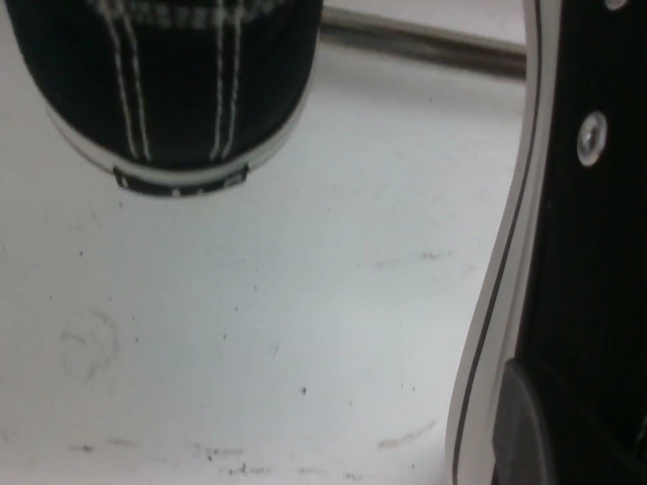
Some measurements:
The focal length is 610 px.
is the surface at [489, 101] closer than 0.4 m to the camera Yes.
Is the surface at [312, 223] out past 0.5 m from the camera? No.
If I'm looking through this camera, how far away is the surface at [139, 209]? 0.227 m.
At what distance from the camera does the surface at [300, 283] appear? 0.236 m.
Along the viewing direction, how far away is the surface at [270, 204]? 0.238 m.
How far would I have to move to get from the surface at [302, 457] to the surface at [489, 101] in a straight line? 0.165 m.
In this picture, how far from the camera is the surface at [302, 457]? 0.227 m.
The surface at [419, 120] is how far from the camera? 0.255 m.
